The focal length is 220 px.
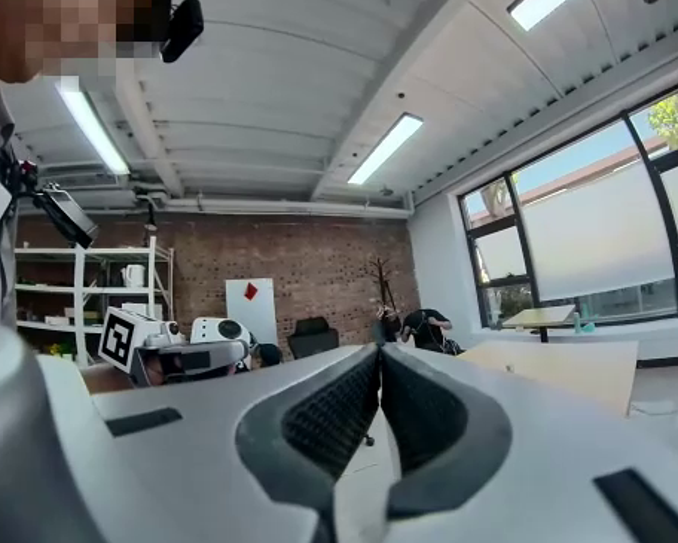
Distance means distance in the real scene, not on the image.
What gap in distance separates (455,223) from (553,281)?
166.4cm

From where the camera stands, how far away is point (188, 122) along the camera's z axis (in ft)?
5.725

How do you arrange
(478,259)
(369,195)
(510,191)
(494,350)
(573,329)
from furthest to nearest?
(369,195) → (478,259) → (510,191) → (573,329) → (494,350)

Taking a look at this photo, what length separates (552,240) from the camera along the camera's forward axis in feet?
6.583

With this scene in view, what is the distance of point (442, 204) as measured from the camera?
3282 millimetres

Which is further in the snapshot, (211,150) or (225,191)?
(225,191)

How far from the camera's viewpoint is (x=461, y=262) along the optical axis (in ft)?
10.105

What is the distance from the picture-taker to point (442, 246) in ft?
11.130

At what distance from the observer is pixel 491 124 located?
1.841 m

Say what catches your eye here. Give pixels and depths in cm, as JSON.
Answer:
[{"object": "table", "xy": [562, 368], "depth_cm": 71.0}]

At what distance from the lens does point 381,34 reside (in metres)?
1.001

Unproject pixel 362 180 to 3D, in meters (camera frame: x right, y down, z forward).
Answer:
(0.251, -1.068, 2.501)

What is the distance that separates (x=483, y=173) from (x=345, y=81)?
2246mm

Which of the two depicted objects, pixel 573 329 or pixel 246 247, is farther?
pixel 246 247

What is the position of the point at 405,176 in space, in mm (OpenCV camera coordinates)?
(1005, -1478, 3172)

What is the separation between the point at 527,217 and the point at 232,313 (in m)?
3.817

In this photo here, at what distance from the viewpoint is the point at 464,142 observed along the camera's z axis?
7.340 ft

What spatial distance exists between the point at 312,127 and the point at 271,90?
0.591 m
